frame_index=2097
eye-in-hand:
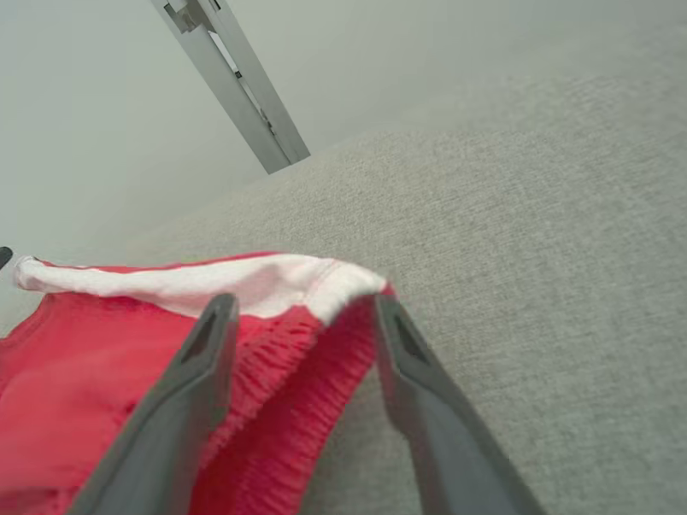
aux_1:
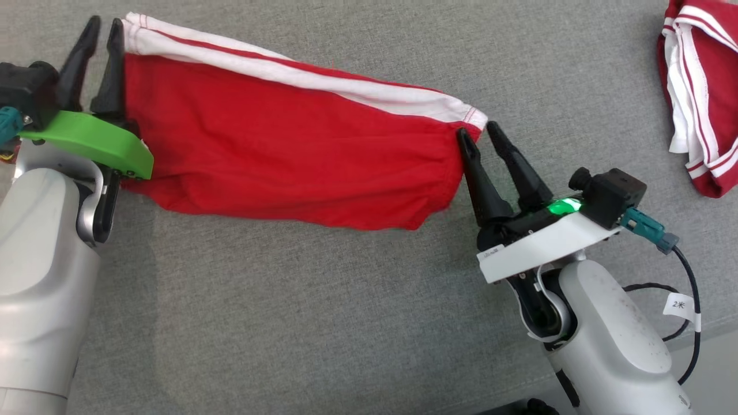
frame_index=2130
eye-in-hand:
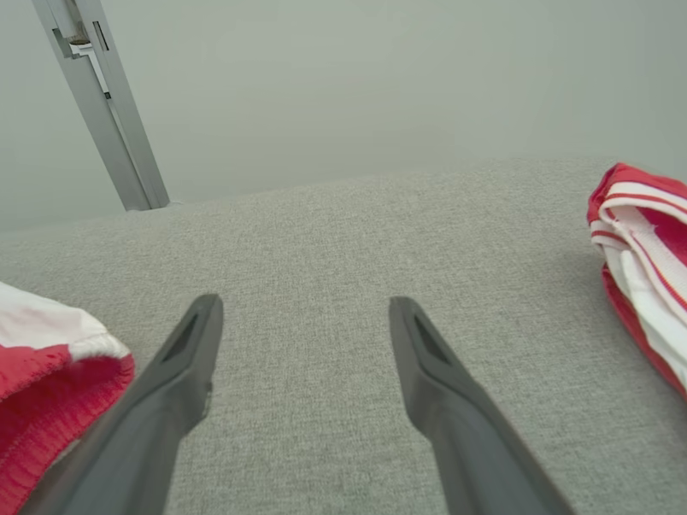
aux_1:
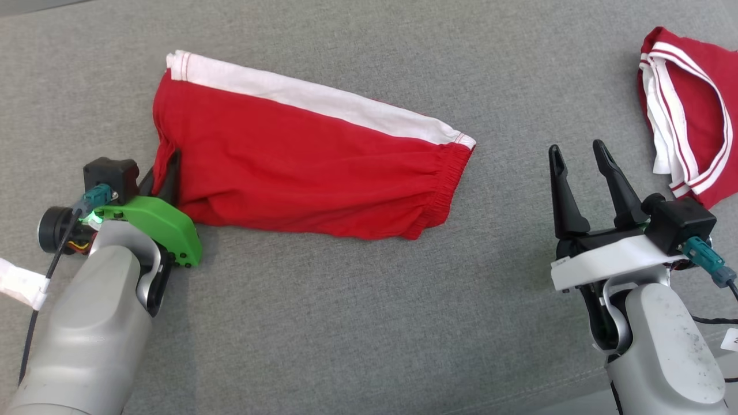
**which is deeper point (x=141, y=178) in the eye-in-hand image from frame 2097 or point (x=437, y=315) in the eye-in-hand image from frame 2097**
point (x=141, y=178) in the eye-in-hand image from frame 2097

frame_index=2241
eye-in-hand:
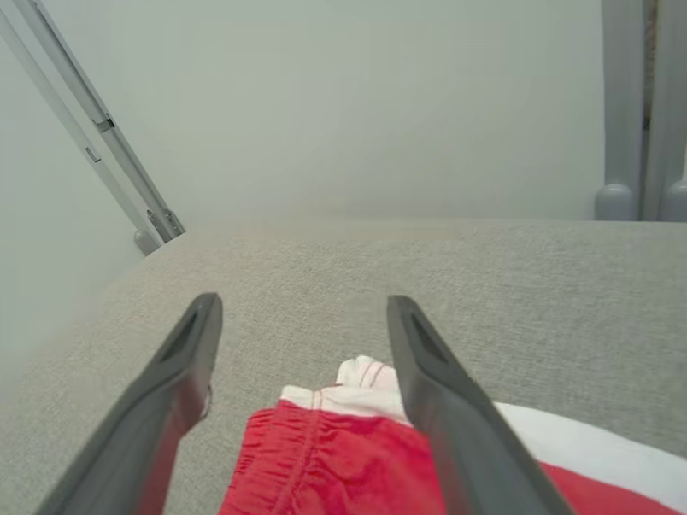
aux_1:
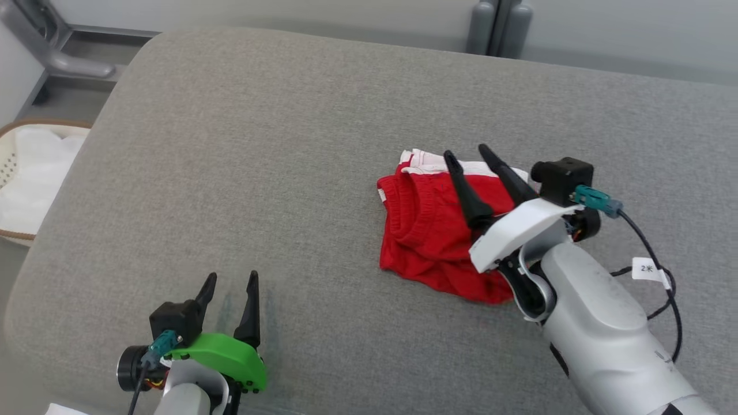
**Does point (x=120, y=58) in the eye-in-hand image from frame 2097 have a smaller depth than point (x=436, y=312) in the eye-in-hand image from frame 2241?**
no

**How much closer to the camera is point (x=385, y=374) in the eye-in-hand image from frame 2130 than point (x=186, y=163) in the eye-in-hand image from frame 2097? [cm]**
45.0 cm

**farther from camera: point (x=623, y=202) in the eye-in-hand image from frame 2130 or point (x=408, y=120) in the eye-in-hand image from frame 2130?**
point (x=408, y=120) in the eye-in-hand image from frame 2130

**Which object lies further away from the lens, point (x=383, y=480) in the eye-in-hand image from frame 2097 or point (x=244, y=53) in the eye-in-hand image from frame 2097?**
point (x=244, y=53) in the eye-in-hand image from frame 2097

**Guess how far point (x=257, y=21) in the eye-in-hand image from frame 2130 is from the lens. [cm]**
roughly 53.9 cm

